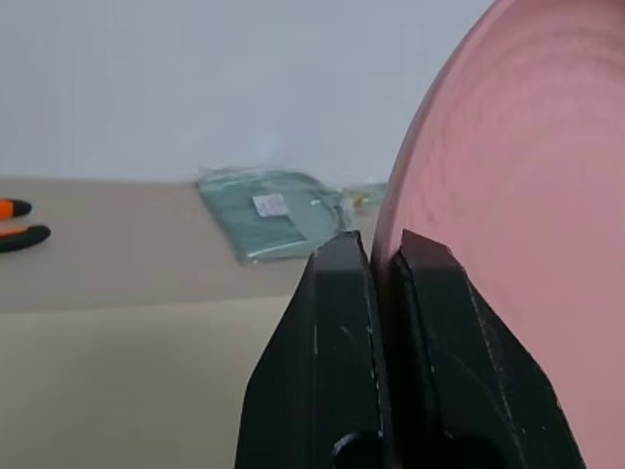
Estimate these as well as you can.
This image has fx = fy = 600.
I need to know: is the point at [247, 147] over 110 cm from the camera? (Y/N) N.
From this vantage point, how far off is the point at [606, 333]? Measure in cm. 16.2 cm.
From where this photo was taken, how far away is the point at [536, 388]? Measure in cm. 6.6 cm.
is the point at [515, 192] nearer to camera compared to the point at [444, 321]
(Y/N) N.
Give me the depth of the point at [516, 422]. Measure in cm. 6.3 cm.
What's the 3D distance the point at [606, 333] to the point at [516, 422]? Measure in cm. 11.5 cm.
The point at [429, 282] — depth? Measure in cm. 7.8 cm.
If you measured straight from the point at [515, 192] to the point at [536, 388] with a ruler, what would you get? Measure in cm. 8.1 cm.
